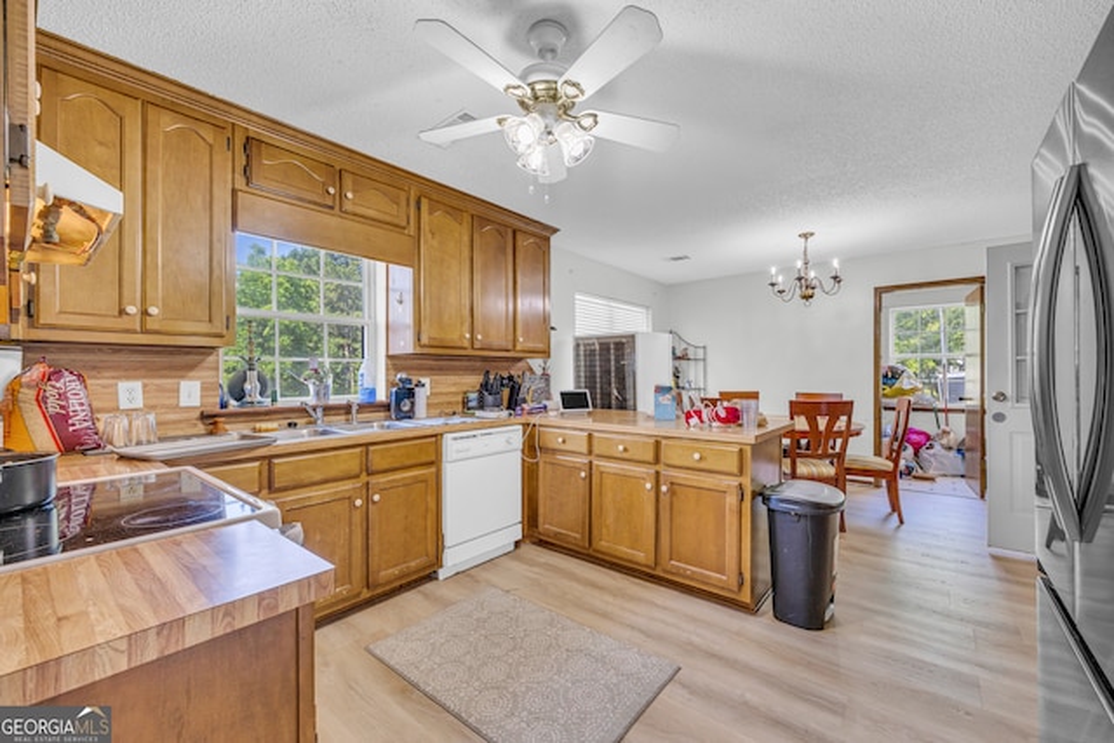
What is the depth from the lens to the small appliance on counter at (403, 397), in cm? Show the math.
Opposite edges: (402, 373), (402, 420)
True span across the line of sight ≈ 29.9 cm
Span in the image = 420 − 373 = 47 px
Focal length ≈ 480 px
Depth = focal length × true span / span in the image = 480 × 29.9 / 47 = 305.4 cm
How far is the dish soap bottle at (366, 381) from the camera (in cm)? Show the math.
Opposite edges: (367, 358), (366, 403)
True span across the line of sight ≈ 28.8 cm
Span in the image = √((367 − 366)² + (403 − 358)²) = 45 px
Depth = focal length × true span / span in the image = 480 × 28.8 / 45 = 307.2 cm
